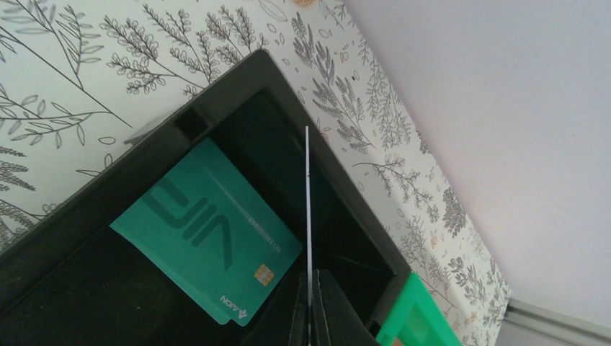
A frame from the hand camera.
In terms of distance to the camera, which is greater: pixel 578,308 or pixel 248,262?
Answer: I'd go with pixel 578,308.
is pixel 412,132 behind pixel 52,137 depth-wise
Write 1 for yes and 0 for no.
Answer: 1
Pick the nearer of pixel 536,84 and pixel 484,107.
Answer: Looks like pixel 536,84.
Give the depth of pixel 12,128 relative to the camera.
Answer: Roughly 12.0 cm.
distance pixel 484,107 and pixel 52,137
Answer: Close to 26.4 cm.
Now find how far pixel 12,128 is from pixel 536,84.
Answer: My estimate is 27.7 cm.
